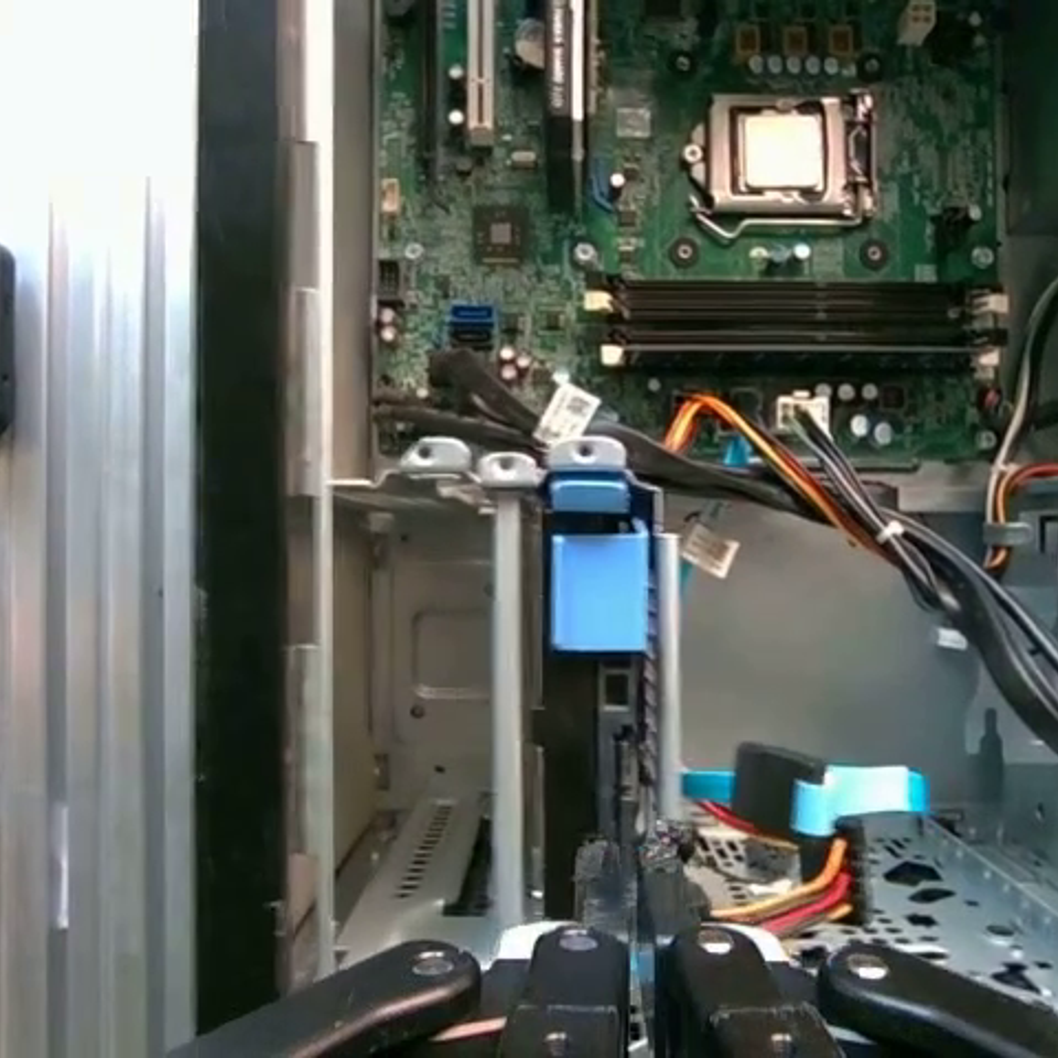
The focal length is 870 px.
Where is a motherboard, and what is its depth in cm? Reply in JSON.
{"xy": [649, 203], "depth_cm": 33.9}
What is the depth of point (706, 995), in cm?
9.7
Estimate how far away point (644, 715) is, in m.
0.208
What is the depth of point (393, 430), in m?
0.322
